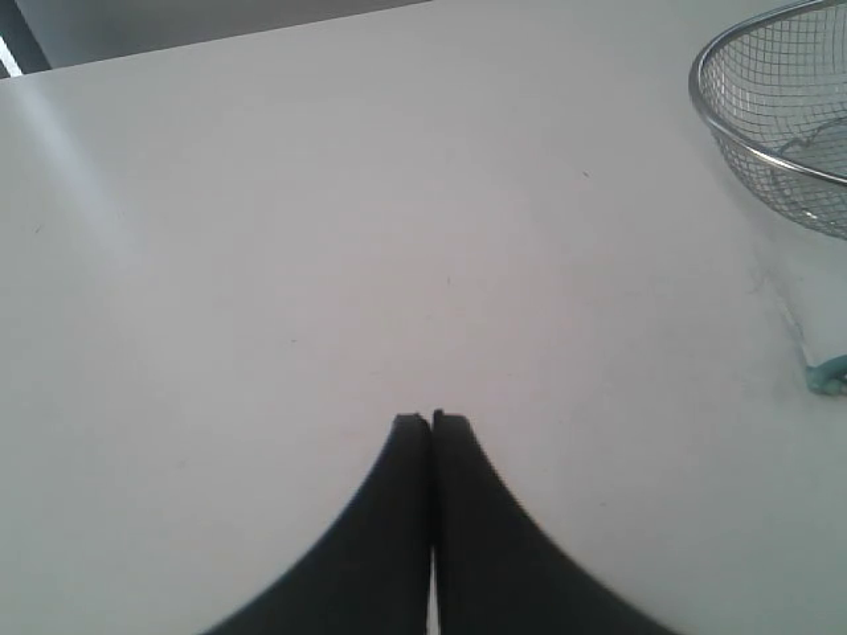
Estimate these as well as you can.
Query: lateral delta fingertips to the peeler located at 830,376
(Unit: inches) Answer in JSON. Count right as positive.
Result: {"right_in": 6.5}
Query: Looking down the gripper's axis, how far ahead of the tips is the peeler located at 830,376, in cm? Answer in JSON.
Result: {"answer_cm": 13.8}
